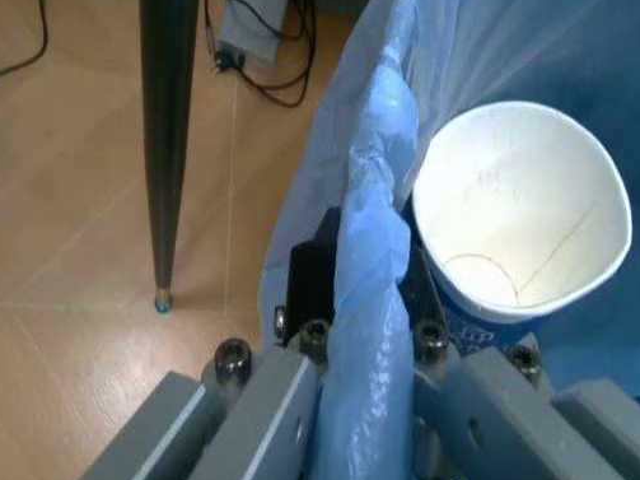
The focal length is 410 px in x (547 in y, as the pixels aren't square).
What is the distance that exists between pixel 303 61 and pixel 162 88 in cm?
70.0

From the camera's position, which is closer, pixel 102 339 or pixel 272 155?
pixel 102 339

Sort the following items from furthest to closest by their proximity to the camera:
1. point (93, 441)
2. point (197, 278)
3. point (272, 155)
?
point (272, 155) > point (197, 278) > point (93, 441)

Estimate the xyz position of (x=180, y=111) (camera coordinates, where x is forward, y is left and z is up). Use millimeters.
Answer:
(399, 136, 94)

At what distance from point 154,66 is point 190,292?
52.7 cm

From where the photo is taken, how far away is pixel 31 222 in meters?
0.79

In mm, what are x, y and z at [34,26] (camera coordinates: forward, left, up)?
(887, 624, 352)

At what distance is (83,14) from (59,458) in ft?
2.31

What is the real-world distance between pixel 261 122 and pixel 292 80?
0.12 meters

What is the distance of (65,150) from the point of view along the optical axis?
2.755ft

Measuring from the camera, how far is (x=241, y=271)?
0.86 m

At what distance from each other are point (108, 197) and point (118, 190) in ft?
0.07

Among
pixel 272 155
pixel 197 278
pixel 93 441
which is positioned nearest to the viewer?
pixel 93 441

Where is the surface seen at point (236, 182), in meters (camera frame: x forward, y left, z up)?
(0.906, 0.182, 0.096)

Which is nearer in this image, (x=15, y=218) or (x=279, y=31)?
(x=15, y=218)

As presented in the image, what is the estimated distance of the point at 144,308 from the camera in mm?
802

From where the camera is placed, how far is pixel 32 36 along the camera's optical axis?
88.1cm

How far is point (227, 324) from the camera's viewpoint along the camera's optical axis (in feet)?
2.72

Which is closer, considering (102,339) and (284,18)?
(102,339)

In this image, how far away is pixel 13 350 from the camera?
2.412 ft

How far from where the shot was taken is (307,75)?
1013mm

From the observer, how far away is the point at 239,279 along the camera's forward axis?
33.77 inches

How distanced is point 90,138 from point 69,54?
0.536ft
